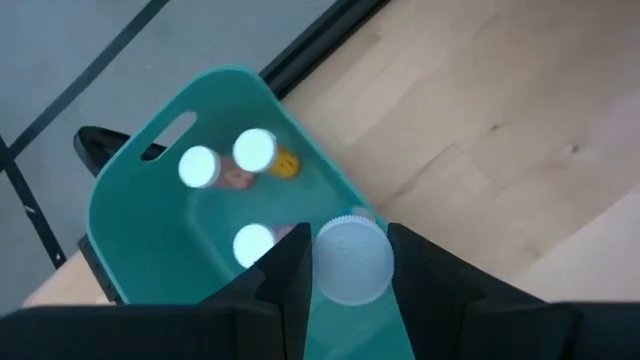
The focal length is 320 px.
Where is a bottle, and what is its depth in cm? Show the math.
Pixel: (207, 169)
Endpoints: (215, 186), (216, 153)
Span in the image = √((216 - 215)² + (186 - 153)²) = 33 px
True span ≈ 2.1 cm
Distance from the camera = focal length · true span / span in the image = 320 · 2.1 / 33 = 20.4 cm
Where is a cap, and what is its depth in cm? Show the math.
Pixel: (256, 145)
Endpoints: (233, 150), (276, 150)
Span in the image = 276 - 233 = 43 px
True span ≈ 2.6 cm
Distance from the camera = focal length · true span / span in the image = 320 · 2.6 / 43 = 19.3 cm
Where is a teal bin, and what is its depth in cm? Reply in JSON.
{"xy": [165, 225], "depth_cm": 24.5}
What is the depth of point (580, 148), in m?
0.208
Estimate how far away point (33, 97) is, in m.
1.482
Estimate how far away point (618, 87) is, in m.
0.206
